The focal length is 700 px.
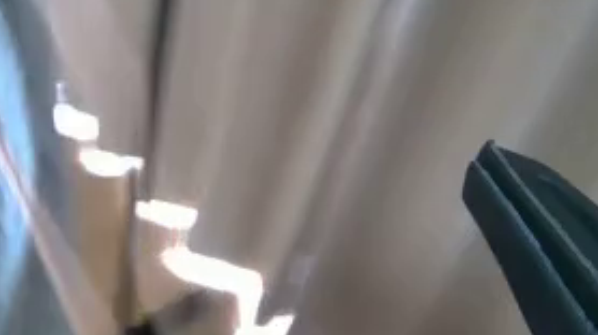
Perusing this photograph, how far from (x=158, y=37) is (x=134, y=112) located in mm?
203

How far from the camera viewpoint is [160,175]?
4.375 feet

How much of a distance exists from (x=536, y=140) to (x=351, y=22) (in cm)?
25.6

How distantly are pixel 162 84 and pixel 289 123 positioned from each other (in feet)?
0.91

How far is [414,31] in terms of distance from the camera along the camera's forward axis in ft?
2.71

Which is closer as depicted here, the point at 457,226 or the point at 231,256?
the point at 457,226

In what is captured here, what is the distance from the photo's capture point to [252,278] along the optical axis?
1.28 metres

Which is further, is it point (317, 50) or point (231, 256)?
point (231, 256)

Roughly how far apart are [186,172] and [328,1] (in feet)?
1.65

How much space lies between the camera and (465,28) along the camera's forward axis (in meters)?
0.80

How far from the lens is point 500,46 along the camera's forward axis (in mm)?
803

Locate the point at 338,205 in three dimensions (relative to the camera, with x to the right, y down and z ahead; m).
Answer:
(0.053, 0.056, 1.042)

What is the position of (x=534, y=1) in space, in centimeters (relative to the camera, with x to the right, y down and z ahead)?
(23.0, -16.6, 76.0)

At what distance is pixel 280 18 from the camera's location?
3.091 feet

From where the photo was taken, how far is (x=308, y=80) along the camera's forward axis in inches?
38.39

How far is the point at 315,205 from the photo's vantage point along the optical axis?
3.561 ft

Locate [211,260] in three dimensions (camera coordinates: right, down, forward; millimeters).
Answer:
(-169, 180, 1331)

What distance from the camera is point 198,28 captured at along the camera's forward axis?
107.4cm

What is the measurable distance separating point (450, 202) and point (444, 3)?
257 mm

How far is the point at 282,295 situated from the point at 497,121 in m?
0.55
